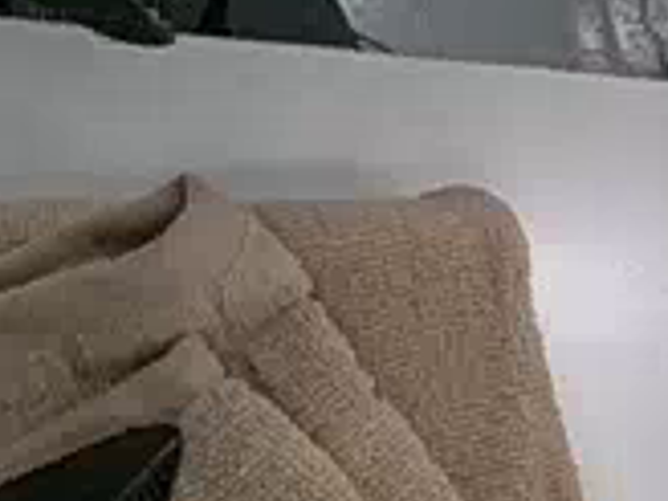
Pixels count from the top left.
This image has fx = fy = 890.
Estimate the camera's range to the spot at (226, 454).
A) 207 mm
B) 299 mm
A
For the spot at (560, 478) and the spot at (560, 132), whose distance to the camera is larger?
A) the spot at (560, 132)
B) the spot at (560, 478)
A
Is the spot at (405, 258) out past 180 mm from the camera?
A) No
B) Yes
B
